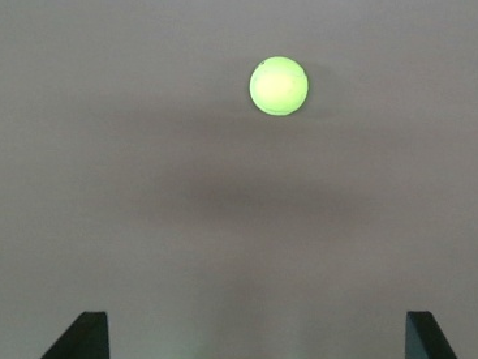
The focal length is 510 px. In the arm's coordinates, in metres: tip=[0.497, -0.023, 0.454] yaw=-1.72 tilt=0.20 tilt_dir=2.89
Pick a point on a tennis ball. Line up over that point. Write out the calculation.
Tennis ball: at (279, 84)
Spot straight below the gripper: (288, 78)
Gap right in the picture ≈ -0.010 m
Gap up in the picture ≈ -0.006 m
Picture right, in the arm's axes = (cos(yaw), sin(yaw)) = (cos(-1.72), sin(-1.72)) = (-0.149, -0.989)
Picture up, in the arm's axes = (-sin(yaw), cos(yaw)) = (0.989, -0.149)
Move = gap right × picture right + gap up × picture up = -0.010 × (-0.149, -0.989) + (-0.006) × (0.989, -0.149) = (-0.004, 0.011) m
Target = tip + move = (0.497, -0.023) + (-0.004, 0.011) = (0.493, -0.012) m
Length of the move = √((-0.004)² + 0.011²) = 0.012 m
Lined up before the move (within 0.02 m)? 0.012 < 0.02, so yes
